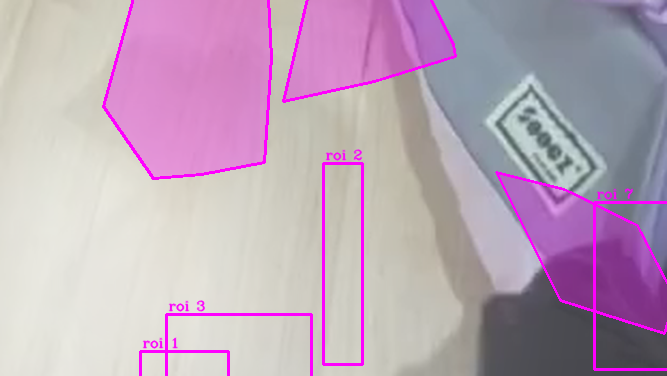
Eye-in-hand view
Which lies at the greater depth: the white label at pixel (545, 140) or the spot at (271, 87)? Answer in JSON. {"estimate": "spot at (271, 87)"}
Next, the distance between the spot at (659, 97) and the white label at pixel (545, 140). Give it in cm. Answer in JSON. {"estimate_cm": 3.2}
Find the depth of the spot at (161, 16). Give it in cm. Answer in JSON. {"estimate_cm": 34.2}
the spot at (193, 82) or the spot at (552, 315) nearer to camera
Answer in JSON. {"estimate": "spot at (552, 315)"}
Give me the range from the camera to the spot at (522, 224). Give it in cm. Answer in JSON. {"estimate_cm": 20.4}
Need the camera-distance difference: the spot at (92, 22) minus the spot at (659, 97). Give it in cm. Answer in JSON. {"estimate_cm": 16.6}
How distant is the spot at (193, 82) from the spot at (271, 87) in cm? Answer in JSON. {"estimate_cm": 3.0}
